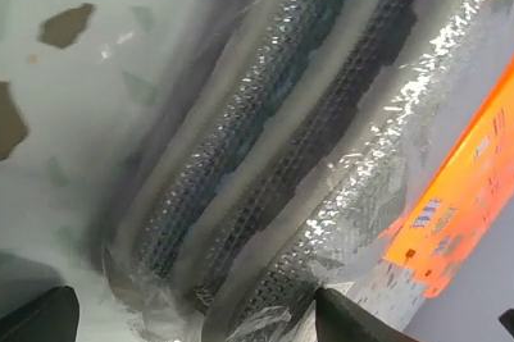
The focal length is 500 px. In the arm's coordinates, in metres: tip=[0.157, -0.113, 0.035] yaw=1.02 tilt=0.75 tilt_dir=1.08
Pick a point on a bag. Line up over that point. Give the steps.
Bag: pixel (317, 131)
Where the gripper would land: (194, 294)
Error right in the image ≈ 0.024 m
Error up in the image ≈ 0.056 m
Image right, in the arm's axes = (cos(yaw), sin(yaw)) = (cos(1.02), sin(1.02)) = (0.523, 0.852)
Image up, in the arm's axes = (-sin(yaw), cos(yaw)) = (-0.852, 0.523)
Move = error right × image right + error up × image up = 0.024 × (0.523, 0.852) + 0.056 × (-0.852, 0.523) = (-0.035, 0.050) m
New position = tip + move = (0.157, -0.113) + (-0.035, 0.050) = (0.122, -0.063) m
Distance to move = √((-0.035)² + 0.050²) = 0.061 m
Already lined up (within 0.02 m)? 0.061 ≥ 0.02, so no
